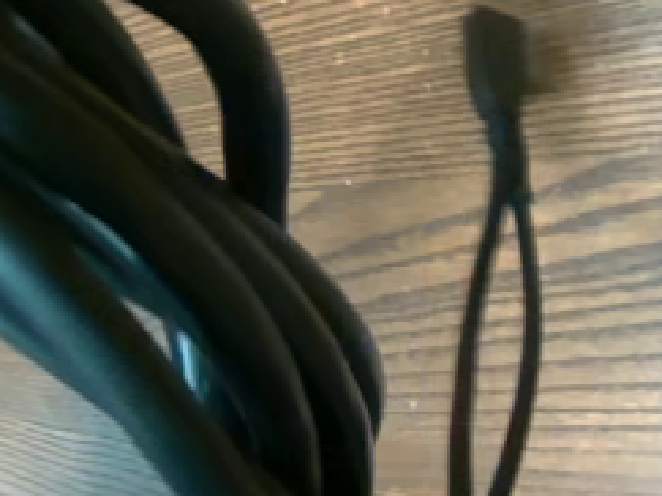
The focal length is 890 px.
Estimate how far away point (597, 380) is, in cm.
26.6
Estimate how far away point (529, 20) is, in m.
0.242
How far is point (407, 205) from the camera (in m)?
0.290
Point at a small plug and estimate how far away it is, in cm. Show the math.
Location: (494, 50)
Edges: (493, 5), (506, 198)
Size in the image = sqrt((506 - 493)**2 + (198 - 5)**2) = 193 px
Real size ~ 5.6 cm
Depth = focal length * real size / size in the image = 890 * 5.6 / 193 = 25.8 cm
